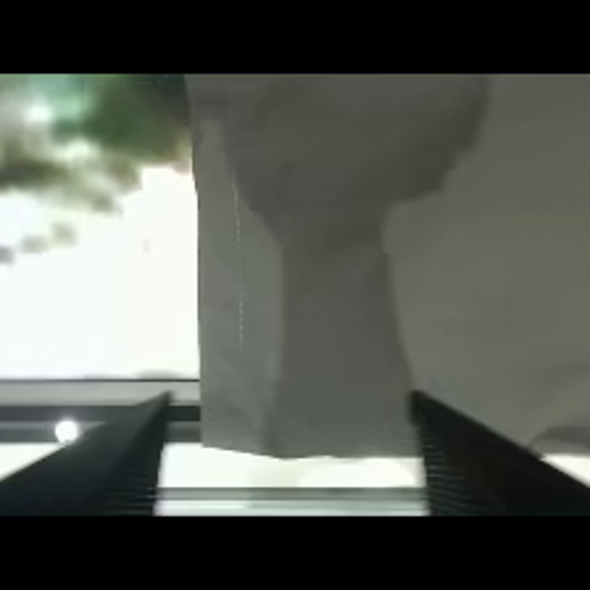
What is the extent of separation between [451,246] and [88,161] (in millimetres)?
154

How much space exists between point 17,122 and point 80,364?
0.113 metres

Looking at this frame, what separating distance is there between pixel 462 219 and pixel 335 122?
6.3cm

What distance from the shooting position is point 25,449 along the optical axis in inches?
12.67

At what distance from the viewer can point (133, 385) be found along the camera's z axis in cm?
30.4

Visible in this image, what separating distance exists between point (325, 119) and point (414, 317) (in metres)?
0.089

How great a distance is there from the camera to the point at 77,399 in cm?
31.0

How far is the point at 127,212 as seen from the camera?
0.275m

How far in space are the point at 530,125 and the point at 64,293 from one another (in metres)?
0.210

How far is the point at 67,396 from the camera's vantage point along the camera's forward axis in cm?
31.0

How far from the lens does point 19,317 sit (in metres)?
0.299

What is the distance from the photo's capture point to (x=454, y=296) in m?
0.262

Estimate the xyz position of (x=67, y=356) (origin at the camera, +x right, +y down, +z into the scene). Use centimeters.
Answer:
(-10.0, 2.5, 30.3)

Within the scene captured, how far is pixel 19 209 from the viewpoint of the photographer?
27.7 cm

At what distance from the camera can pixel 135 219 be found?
276mm

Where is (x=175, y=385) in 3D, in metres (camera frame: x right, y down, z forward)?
(-0.048, 0.038, 0.302)

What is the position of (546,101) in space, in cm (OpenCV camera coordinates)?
(9.9, -7.4, 23.1)

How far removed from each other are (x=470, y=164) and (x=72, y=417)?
0.218m
